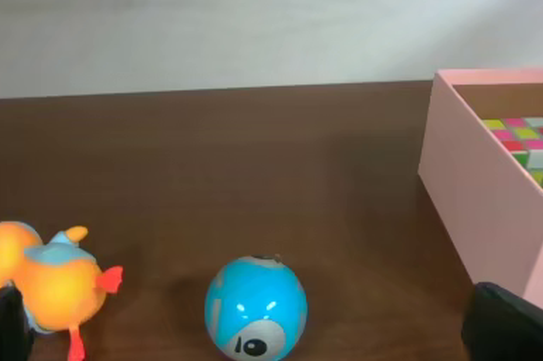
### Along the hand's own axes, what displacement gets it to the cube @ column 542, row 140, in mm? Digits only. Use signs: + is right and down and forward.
(229, 80, 254)

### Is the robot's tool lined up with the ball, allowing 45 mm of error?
no

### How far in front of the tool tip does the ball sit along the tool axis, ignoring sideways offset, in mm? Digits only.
114

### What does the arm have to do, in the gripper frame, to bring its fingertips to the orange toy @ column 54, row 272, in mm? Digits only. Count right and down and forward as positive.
(-118, 115, 141)

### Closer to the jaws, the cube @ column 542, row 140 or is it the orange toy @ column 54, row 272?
orange toy

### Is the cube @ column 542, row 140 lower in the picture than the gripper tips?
no

